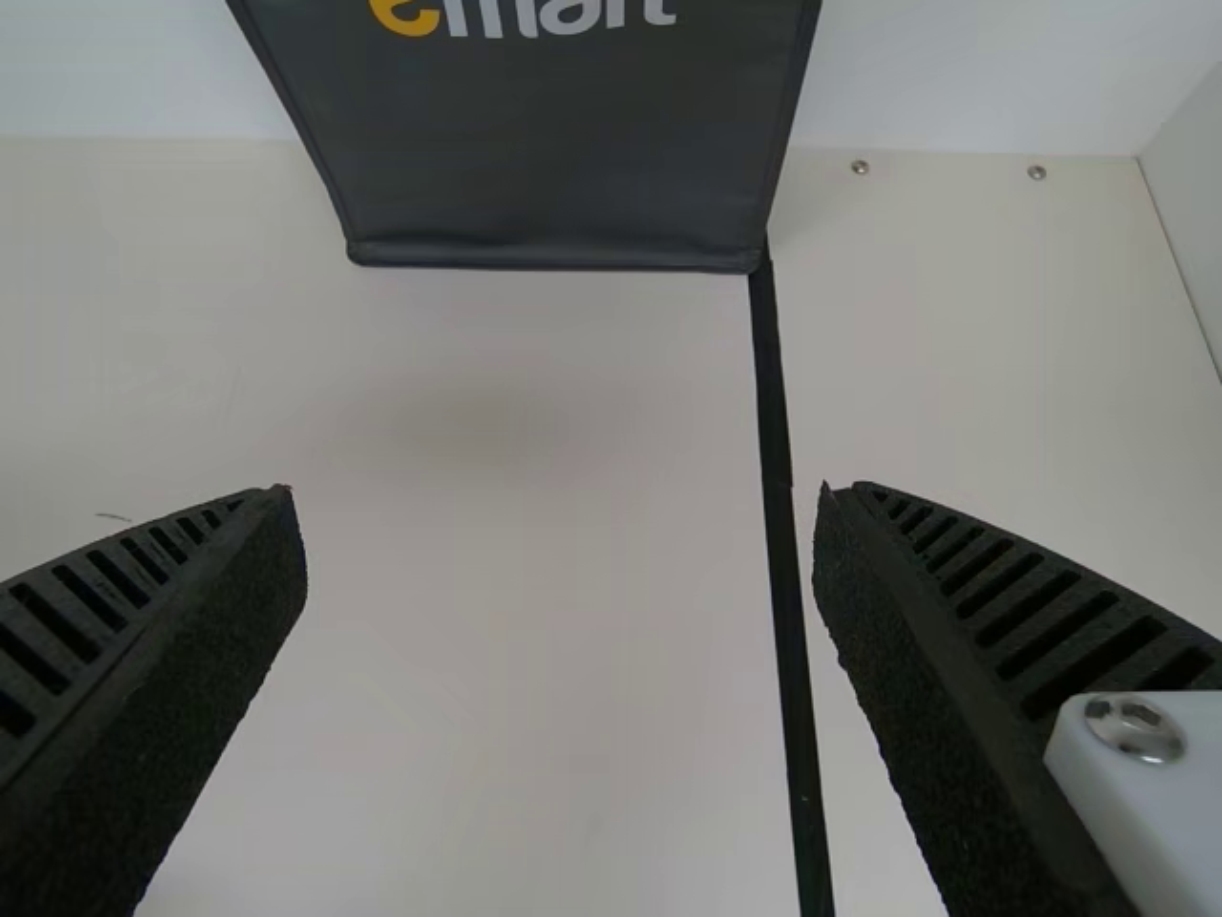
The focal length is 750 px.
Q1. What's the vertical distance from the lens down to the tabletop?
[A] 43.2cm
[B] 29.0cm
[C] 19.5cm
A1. [A]

